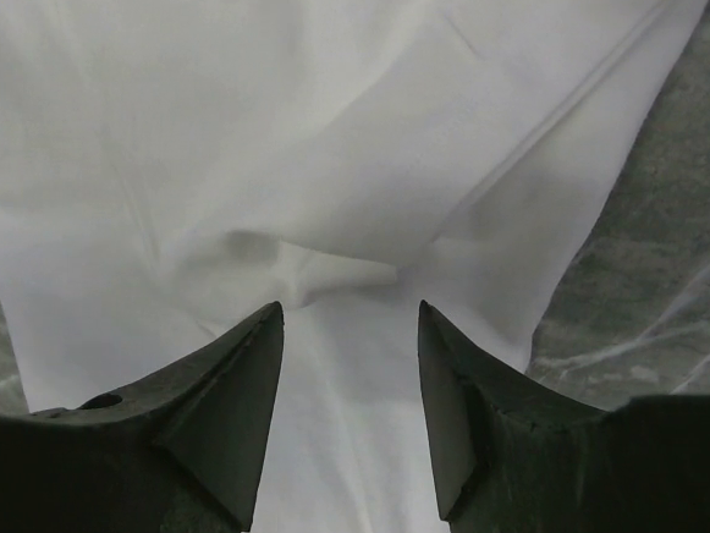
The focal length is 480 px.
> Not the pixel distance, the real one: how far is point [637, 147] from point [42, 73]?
~19.6 cm
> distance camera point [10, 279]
~22.4 cm
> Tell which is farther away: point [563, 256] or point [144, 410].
point [563, 256]
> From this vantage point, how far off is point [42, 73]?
~17.0 cm
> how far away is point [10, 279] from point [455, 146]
~21.2 cm
